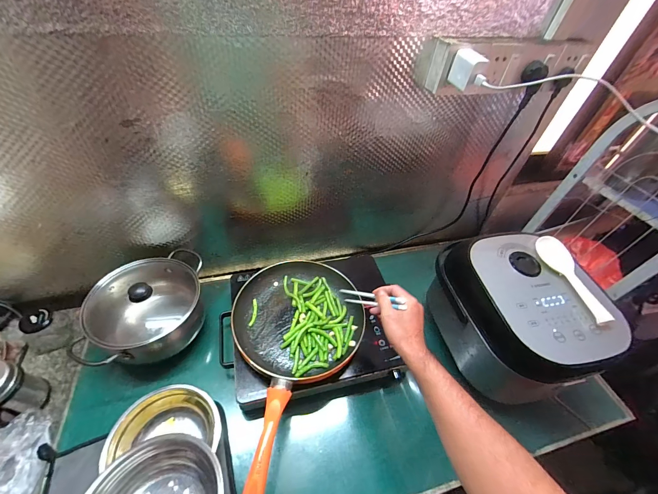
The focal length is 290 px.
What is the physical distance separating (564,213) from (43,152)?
4.048 feet

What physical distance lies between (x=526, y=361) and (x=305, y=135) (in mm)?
592

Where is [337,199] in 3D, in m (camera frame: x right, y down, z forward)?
(0.021, -0.124, 0.772)

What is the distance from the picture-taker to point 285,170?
2.164 feet

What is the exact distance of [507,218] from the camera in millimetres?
1102

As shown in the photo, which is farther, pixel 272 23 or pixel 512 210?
pixel 512 210

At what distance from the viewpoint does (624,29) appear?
0.75 m

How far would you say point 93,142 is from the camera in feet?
1.71

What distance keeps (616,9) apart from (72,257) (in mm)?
1287

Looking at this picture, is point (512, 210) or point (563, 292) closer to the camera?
point (563, 292)

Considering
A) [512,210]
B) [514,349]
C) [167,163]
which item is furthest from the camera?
[512,210]

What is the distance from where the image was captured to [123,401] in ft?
2.02

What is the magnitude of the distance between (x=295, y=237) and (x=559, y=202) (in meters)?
0.77

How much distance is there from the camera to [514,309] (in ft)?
1.79

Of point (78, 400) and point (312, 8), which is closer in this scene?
point (312, 8)

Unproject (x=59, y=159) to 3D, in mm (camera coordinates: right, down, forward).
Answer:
(-479, -156, 523)

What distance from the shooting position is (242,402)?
0.56m

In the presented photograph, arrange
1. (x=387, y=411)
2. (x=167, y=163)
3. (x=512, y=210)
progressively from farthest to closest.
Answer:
(x=512, y=210) > (x=387, y=411) > (x=167, y=163)

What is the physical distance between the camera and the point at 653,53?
0.72m

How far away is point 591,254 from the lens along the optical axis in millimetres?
898

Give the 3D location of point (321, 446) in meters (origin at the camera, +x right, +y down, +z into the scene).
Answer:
(-0.015, 0.397, 0.587)

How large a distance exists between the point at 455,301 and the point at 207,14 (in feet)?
2.22

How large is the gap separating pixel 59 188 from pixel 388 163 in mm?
691
